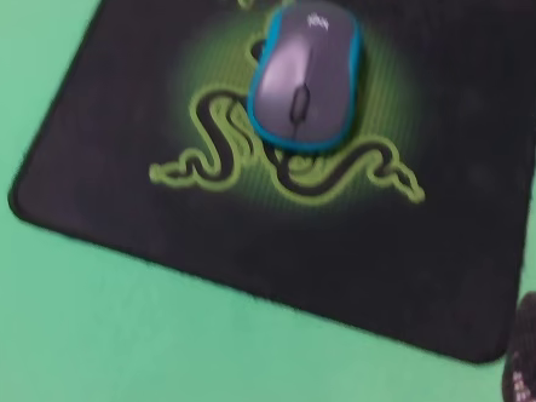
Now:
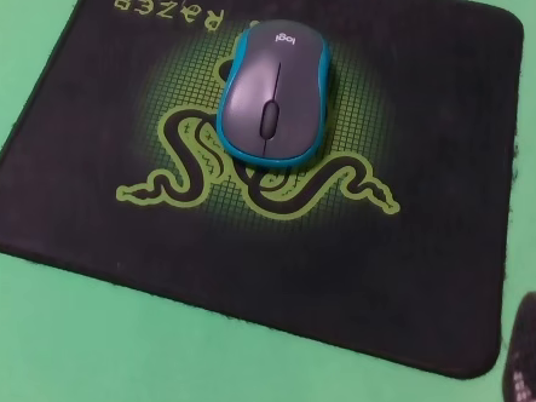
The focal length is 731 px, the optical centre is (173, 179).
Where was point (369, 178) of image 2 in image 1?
[395, 164]
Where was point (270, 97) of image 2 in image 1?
[301, 81]
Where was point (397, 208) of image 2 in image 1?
[422, 195]
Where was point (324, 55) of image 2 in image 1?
[356, 37]
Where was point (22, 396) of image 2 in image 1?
[61, 367]
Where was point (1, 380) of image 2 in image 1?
[42, 351]
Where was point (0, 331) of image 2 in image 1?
[40, 304]
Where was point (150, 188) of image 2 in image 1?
[182, 168]
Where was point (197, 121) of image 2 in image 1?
[229, 101]
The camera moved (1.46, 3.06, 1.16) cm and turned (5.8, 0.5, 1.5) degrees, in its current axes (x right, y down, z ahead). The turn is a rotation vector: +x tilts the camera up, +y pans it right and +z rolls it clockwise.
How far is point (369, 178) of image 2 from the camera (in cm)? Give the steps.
Same point in image 1: (395, 164)
Lens distortion: small
Without the rotation = (395, 164) rotated by (-5.8, -0.5, -1.5) degrees = (389, 232)
Parallax in y = 232 - 178 = 54 px
Pixels from centre = 232 - 179 = 53 px
Depth = (focal length · move down - pixels from centre · move ahead) / parallax = (731 · 3.06 - 53 · 1.16) / 54 = (2236.86 - 61.48) / 54 = 2175.38 / 54 = 40.3 cm
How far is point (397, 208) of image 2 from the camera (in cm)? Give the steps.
Same point in image 1: (422, 195)
Lens distortion: small
Without the rotation = (422, 195) rotated by (-5.8, -0.5, -1.5) degrees = (418, 263)
Parallax in y = 263 - 208 = 55 px
Pixels from centre = 263 - 179 = 84 px
Depth = (focal length · move down - pixels from centre · move ahead) / parallax = (731 · 3.06 - 84 · 1.16) / 55 = (2236.86 - 97.44) / 55 = 2139.42 / 55 = 38.9 cm
